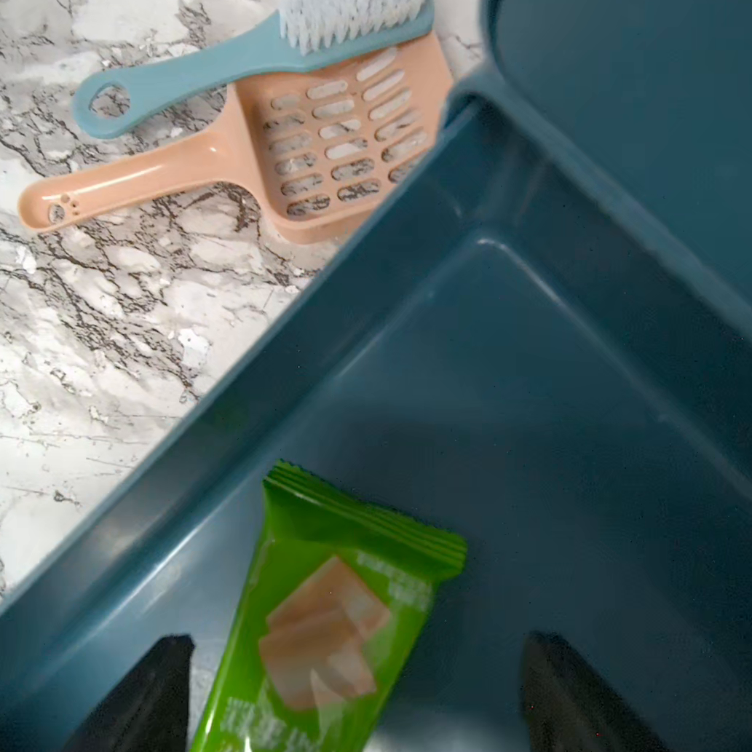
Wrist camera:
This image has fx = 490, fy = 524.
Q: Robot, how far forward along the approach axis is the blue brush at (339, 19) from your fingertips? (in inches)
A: 7.4in.
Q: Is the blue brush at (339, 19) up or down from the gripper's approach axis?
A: Up.
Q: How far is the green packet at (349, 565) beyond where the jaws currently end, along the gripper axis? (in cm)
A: 2.0cm.
